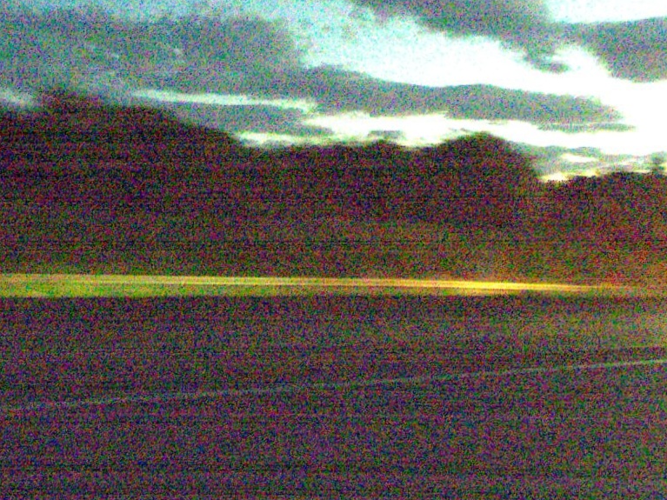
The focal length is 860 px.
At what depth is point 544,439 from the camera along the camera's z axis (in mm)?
8176

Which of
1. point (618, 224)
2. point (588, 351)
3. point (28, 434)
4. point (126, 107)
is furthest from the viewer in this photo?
point (618, 224)

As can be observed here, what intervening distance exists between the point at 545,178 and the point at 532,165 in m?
3.79

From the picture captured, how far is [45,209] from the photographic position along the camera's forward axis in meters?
37.9

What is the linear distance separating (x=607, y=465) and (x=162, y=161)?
3998 centimetres

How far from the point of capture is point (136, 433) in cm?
715

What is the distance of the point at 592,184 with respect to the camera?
67534 millimetres

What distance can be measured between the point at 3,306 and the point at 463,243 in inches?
1747

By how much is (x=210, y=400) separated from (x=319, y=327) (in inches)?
148

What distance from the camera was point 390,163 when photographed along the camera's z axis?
188ft

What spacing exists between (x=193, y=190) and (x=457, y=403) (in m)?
37.7

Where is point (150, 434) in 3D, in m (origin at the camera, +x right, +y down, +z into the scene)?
(-1.56, 1.52, 7.15)

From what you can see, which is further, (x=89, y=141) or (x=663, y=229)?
(x=663, y=229)

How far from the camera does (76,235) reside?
3636 centimetres

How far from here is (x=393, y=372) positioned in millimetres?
12357

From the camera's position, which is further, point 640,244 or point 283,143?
point 640,244

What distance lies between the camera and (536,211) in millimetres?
61212

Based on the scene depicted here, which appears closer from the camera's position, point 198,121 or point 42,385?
point 42,385

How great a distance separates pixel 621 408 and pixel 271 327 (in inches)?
172

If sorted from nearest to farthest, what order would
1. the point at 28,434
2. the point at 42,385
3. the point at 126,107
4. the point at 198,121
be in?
the point at 28,434 → the point at 42,385 → the point at 126,107 → the point at 198,121

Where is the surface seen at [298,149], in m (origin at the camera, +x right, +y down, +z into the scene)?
(-2.37, -6.31, 56.46)

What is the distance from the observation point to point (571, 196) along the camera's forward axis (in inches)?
2634

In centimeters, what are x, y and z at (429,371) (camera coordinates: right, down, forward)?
(131, 168, 1278)
